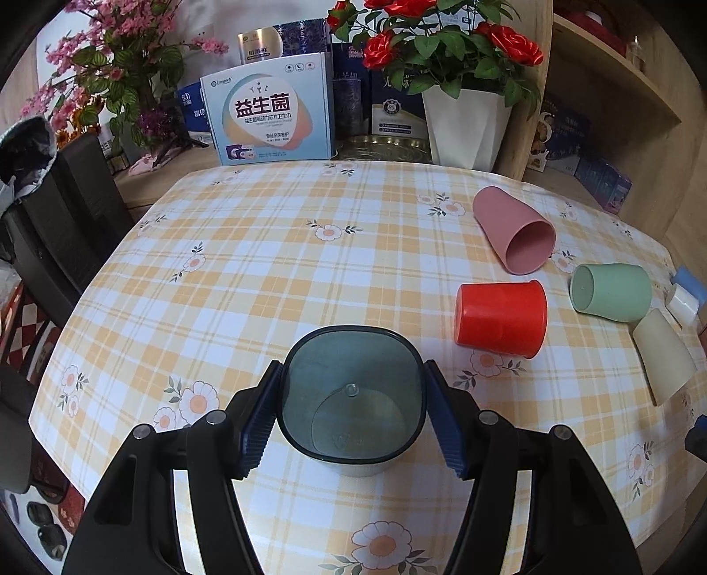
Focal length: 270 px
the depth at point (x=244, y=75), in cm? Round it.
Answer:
38 centimetres
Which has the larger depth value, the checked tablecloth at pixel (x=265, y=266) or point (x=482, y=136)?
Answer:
Point (x=482, y=136)
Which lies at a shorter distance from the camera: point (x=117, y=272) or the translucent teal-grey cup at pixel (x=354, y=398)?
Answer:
The translucent teal-grey cup at pixel (x=354, y=398)
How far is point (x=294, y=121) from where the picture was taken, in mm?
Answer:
459 millimetres
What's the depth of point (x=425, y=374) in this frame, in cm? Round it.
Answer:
11 centimetres
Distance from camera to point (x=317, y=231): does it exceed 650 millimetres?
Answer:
No
